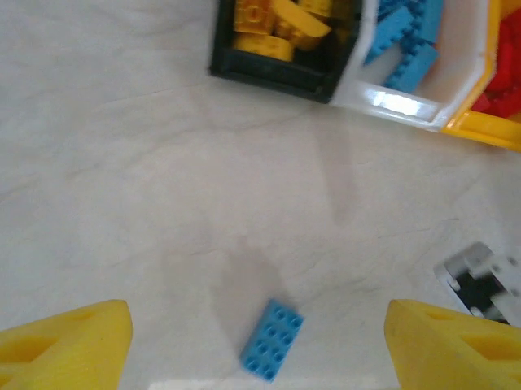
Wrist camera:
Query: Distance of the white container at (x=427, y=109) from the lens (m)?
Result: About 0.312 m.
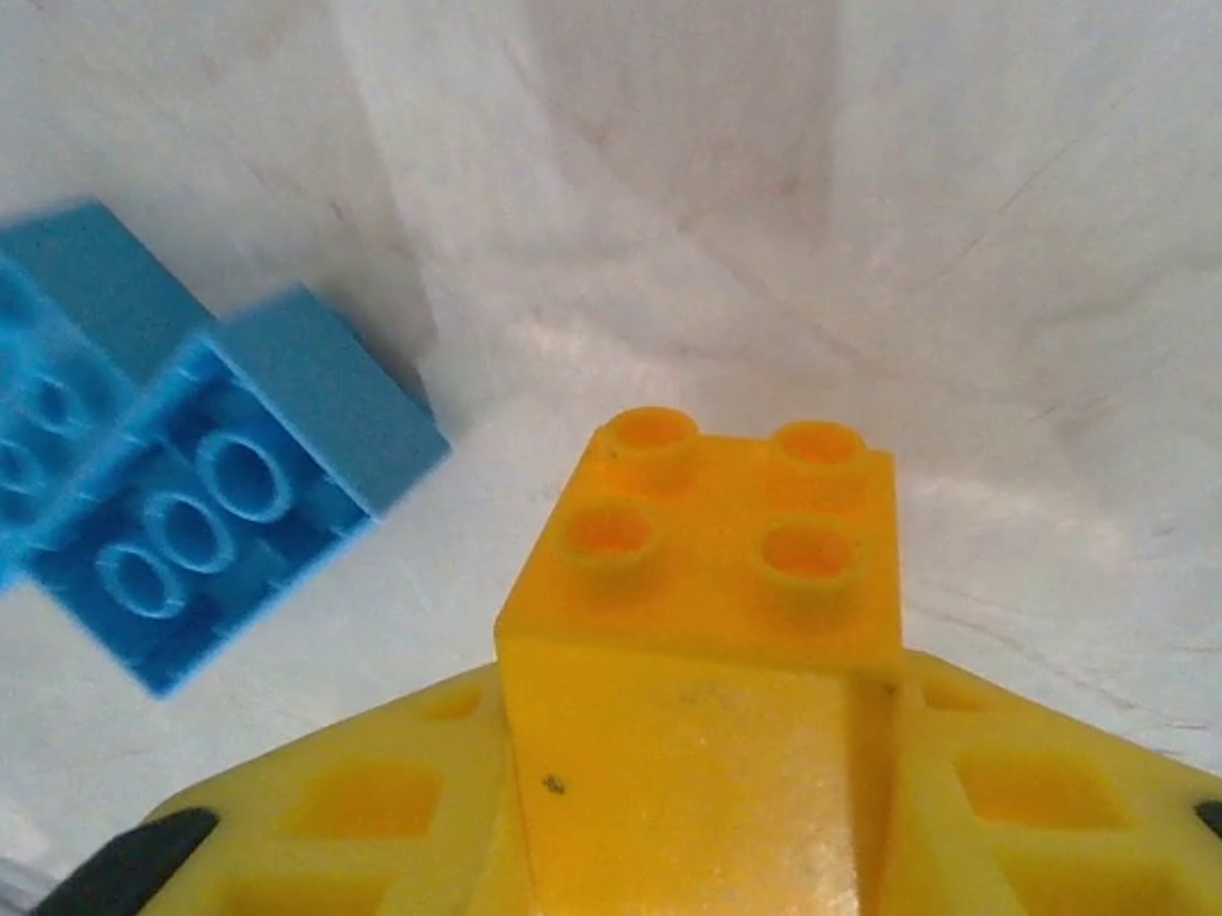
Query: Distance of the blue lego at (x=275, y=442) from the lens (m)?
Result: About 0.114 m.
